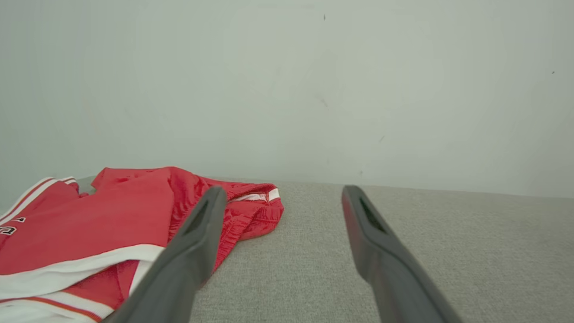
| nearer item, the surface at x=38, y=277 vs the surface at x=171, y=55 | the surface at x=38, y=277 |
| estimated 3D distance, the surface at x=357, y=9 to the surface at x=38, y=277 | 0.619 metres |
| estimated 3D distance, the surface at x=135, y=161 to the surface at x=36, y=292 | 0.495 metres |
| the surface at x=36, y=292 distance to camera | 0.189 metres |
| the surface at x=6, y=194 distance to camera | 0.650 metres |
